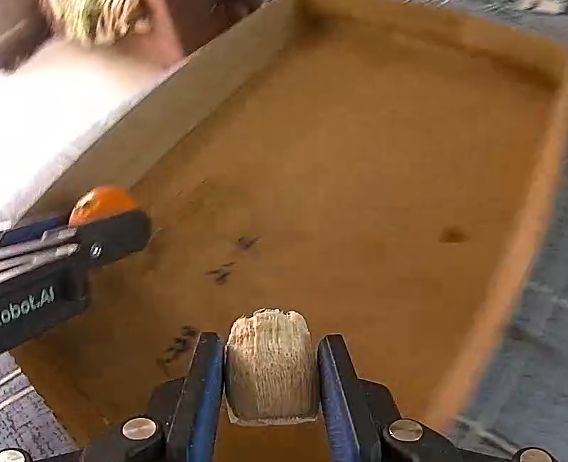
### Is the spot at pixel [93, 278] farther from the camera than the spot at pixel [556, 4]? True or false?
false

### how far is it the spot at pixel [414, 278] to the spot at pixel [93, 278]
15.5 cm

### What's the range from the camera to the spot at pixel [308, 133]?
24.2 cm

### Is the spot at pixel [504, 133] nearer than 40 cm to the camera or not? True or false?
true

### What's the length of the vector from the spot at pixel [513, 42] to the spot at pixel [308, 133]?
14.5 cm

### How far does the spot at pixel [531, 178] lie from the point of view of this shot?
19.7 cm

### Measure how far the spot at pixel [531, 178] and the spot at pixel [556, 4] are from each other.
24.7 cm

### Which is at less depth: the spot at pixel [513, 42] or the spot at pixel [414, 278]?
the spot at pixel [414, 278]

